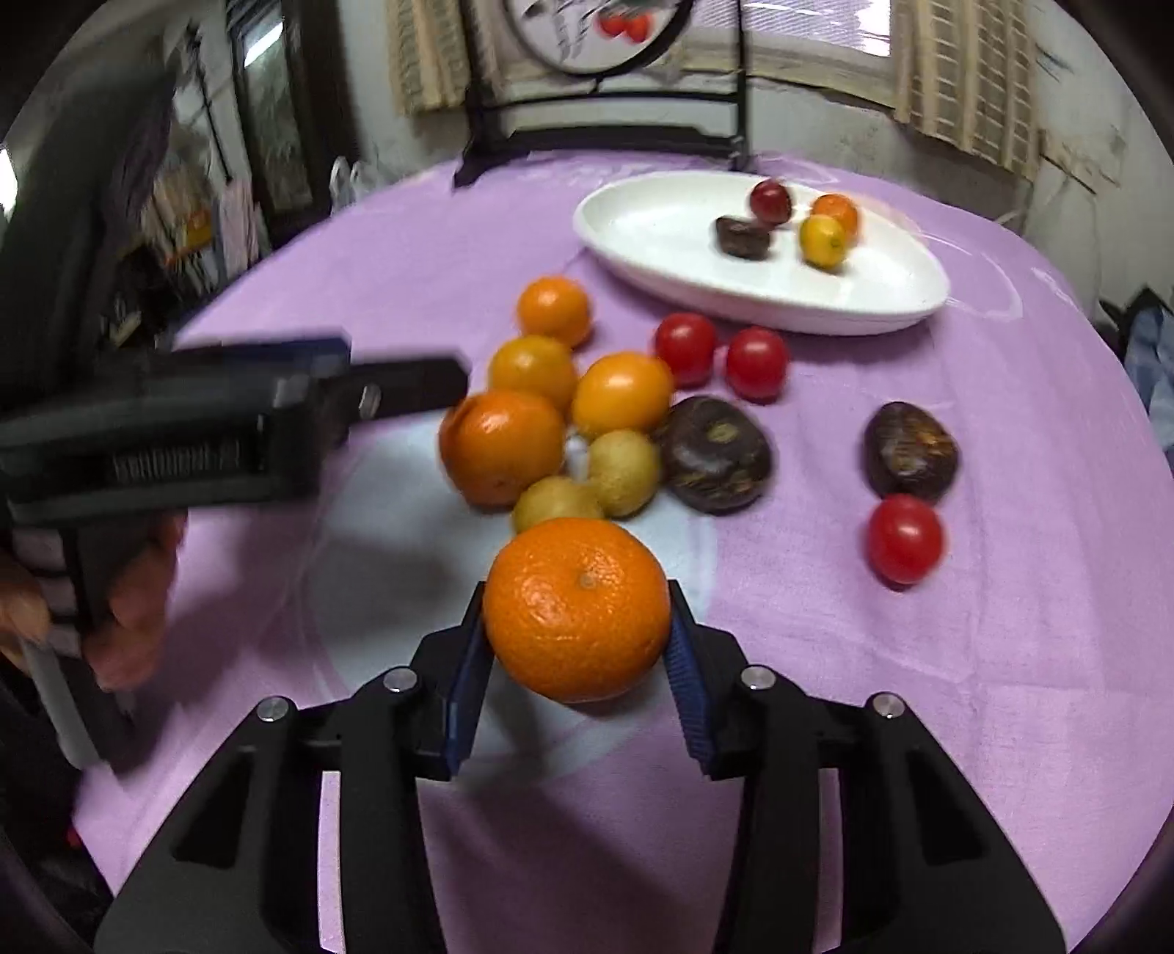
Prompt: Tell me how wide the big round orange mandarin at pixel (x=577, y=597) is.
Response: 1.7 inches.

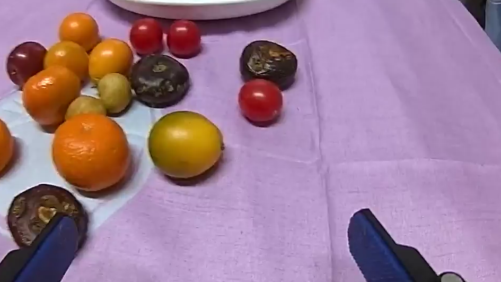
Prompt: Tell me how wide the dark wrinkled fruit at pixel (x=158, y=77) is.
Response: 1.7 inches.

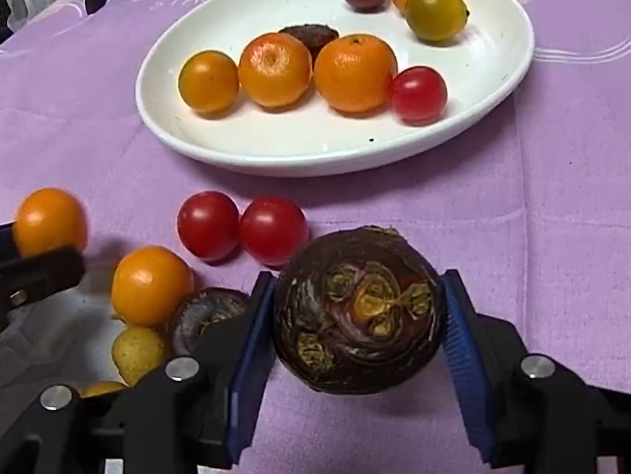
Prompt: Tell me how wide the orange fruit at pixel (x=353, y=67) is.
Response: 1.7 inches.

